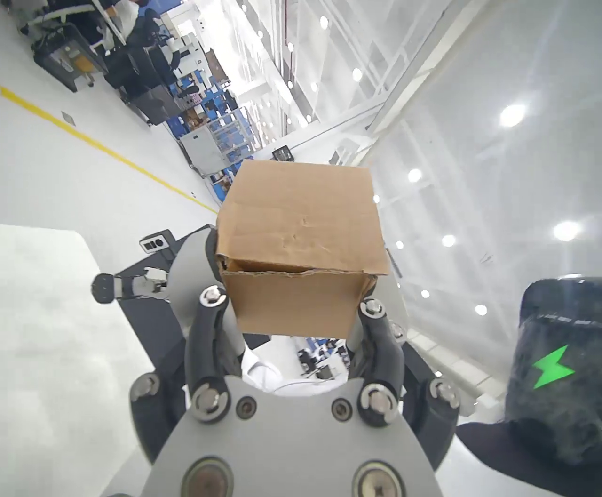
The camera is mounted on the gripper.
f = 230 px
From where the picture was taken, the point at (488, 268) is about 17 ft away.
Straight-line distance, the point at (495, 163) to the point at (488, 268): 8 ft.
The distance between the lens and the point at (302, 370) is 20 ft.
In the real scene, the point at (526, 157) and the point at (362, 449) are separated by 21 ft, point to point.
The distance between the camera and the point at (71, 53) comes out to 6 ft.
The camera is separated from the point at (495, 163) by 15 ft.
Of the two, the point at (526, 157) and the point at (362, 449), the one nearest the camera is the point at (362, 449).
